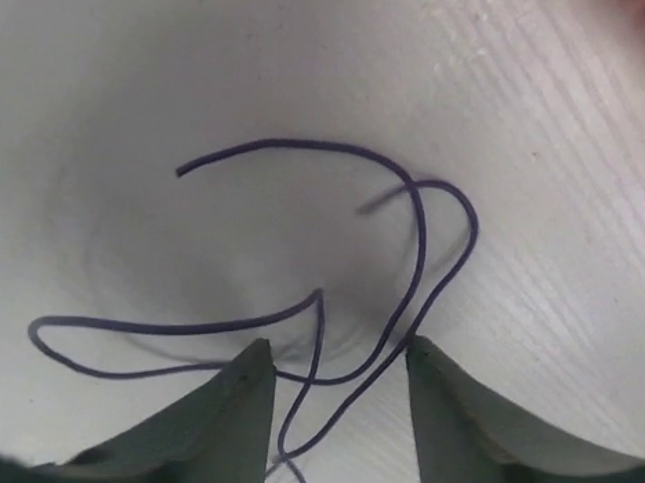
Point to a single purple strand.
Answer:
[275, 145]

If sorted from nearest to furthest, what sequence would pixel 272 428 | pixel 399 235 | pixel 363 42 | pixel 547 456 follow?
pixel 547 456 < pixel 363 42 < pixel 399 235 < pixel 272 428

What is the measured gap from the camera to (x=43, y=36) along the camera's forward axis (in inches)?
4.43

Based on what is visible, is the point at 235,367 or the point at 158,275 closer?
the point at 235,367

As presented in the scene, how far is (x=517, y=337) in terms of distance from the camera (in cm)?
14.6

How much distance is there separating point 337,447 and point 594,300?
9.0 centimetres

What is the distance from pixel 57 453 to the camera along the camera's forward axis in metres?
0.175

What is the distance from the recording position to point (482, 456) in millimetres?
71

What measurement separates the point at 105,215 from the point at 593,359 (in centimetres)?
13.7

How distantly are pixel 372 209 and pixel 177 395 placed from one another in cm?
8.4

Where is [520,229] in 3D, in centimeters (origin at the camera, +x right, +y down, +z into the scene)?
(4.8, -0.3, 13.0)

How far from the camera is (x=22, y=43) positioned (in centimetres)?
11.3

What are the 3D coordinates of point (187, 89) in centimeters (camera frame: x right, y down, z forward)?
(-2.8, -3.2, 11.6)

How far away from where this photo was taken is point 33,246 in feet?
0.447

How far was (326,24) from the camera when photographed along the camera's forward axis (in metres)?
0.109

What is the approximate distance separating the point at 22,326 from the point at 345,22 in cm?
11.6

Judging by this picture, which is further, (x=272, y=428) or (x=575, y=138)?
(x=272, y=428)

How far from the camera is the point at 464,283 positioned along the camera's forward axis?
13.8 cm
